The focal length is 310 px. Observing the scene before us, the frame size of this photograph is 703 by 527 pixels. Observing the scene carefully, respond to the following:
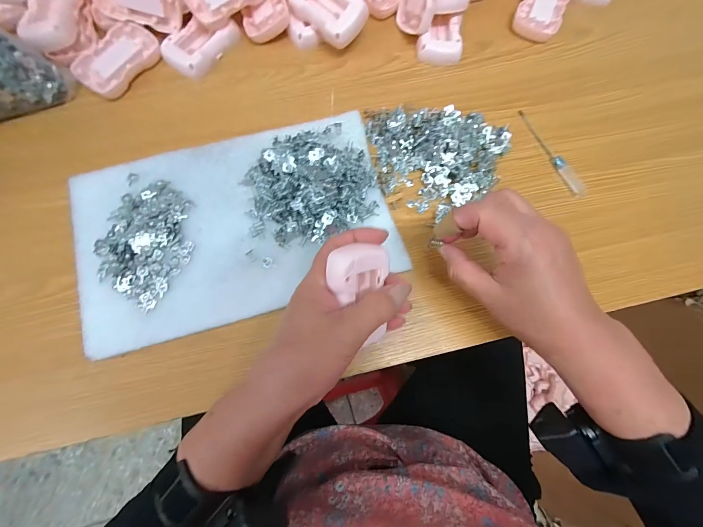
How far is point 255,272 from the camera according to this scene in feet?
0.984

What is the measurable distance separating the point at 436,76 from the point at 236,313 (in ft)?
1.163

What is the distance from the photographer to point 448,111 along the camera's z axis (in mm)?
349

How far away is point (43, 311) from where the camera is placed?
50.5 centimetres

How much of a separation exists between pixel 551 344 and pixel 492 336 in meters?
0.086

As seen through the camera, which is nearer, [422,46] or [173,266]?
[173,266]

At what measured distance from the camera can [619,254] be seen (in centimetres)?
33.4

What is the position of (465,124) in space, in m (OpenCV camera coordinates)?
(0.128, -0.157, 0.347)

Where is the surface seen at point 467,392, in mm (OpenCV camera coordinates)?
(207, 230, 551)

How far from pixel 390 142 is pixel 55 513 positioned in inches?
59.95

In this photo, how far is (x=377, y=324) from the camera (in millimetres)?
218

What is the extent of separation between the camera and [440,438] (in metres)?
0.398

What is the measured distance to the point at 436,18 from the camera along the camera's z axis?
0.379 metres

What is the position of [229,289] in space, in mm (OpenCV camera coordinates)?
(-118, 25, 296)

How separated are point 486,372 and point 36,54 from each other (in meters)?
0.729

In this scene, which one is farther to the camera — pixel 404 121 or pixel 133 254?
pixel 404 121

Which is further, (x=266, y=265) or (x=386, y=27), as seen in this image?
(x=386, y=27)

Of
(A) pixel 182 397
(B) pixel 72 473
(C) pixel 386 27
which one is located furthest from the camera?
(B) pixel 72 473

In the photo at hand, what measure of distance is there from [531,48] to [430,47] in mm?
140

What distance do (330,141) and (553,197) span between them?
256 mm

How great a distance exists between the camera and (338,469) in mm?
320

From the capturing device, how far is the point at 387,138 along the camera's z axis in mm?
337

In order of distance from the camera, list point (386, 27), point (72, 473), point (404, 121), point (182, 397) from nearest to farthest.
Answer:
point (182, 397), point (404, 121), point (386, 27), point (72, 473)
